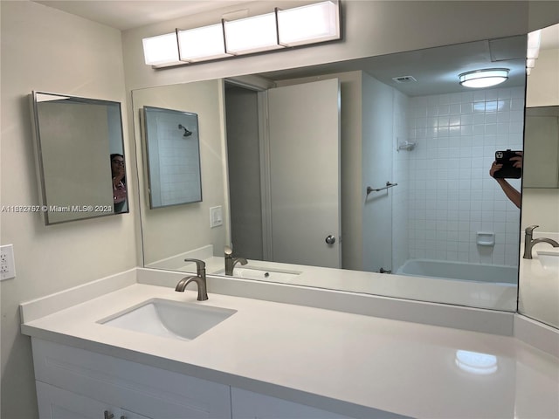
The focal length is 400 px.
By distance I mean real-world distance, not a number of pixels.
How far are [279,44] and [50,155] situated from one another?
1.03m

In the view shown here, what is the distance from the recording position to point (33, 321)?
5.22 ft

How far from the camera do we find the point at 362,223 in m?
1.64

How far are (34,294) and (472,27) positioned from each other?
6.27ft

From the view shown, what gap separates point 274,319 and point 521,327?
2.77ft

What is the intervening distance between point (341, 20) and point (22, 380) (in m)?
1.88

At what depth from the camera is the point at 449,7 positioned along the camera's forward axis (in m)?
1.33

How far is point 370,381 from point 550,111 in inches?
38.5

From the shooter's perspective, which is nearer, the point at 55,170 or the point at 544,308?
the point at 544,308

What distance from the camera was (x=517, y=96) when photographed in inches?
50.4

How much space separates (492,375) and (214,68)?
156 cm

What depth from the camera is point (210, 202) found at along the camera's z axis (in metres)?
1.94

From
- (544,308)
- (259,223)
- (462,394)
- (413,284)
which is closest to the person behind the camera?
(462,394)

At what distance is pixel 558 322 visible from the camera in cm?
121

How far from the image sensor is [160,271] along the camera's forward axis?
2010 mm

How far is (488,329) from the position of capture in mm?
1362

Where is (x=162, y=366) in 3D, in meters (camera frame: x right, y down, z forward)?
(-0.37, 0.50, 1.26)

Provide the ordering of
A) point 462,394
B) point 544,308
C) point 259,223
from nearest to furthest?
point 462,394
point 544,308
point 259,223

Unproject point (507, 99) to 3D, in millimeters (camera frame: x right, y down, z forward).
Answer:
(739, -356, 1293)

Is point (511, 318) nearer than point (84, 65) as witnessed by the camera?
Yes

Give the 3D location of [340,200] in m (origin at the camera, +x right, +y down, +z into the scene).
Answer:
(0.25, -0.04, 1.67)

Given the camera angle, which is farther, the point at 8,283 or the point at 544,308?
the point at 8,283

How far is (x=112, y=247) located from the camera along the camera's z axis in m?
1.95
